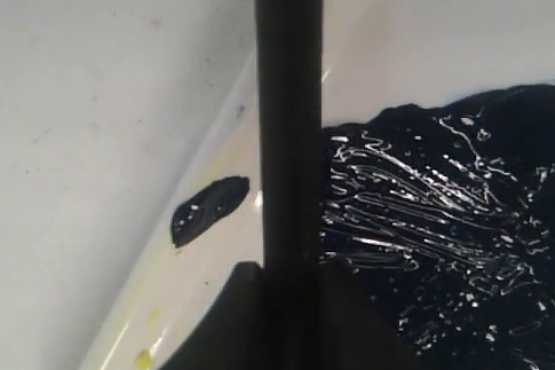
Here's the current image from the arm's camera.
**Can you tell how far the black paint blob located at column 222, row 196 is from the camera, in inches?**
5.9 inches

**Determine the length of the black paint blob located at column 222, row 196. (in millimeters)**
25 millimeters

